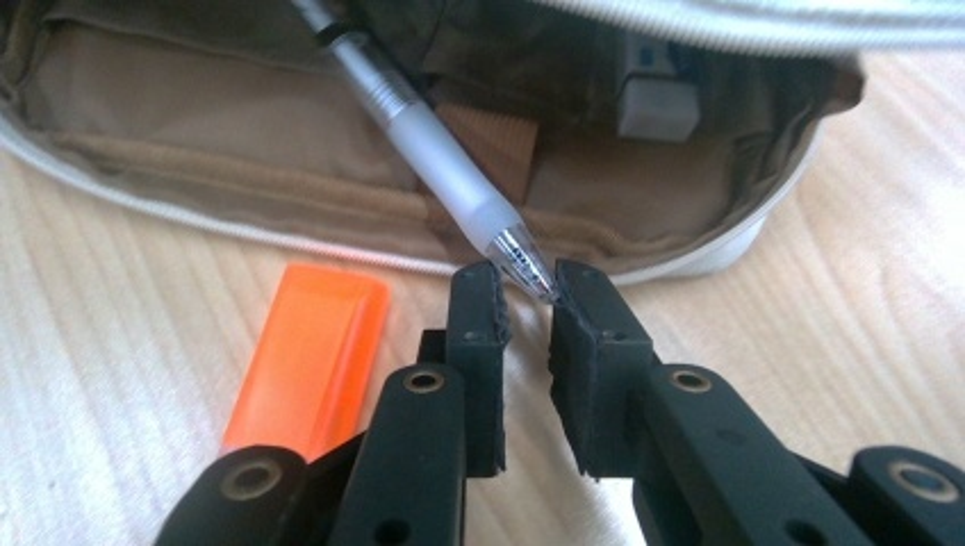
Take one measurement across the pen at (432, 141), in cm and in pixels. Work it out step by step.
Real size ≈ 1.1 cm
Endpoints: (408, 161), (447, 130)
Apparent size = √((447 − 408)² + (161 − 130)²) = 50 px
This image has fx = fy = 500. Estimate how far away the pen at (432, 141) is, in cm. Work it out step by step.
Depth = focal length × real size / apparent size = 500 × 1.1 / 50 = 11.0 cm
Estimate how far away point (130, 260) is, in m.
0.12
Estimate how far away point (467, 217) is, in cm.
9.9
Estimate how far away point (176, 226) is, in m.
0.13
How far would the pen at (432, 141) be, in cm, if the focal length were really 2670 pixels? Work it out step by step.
Depth = focal length × real size / apparent size = 2670 × 1.1 / 50 = 58.7 cm
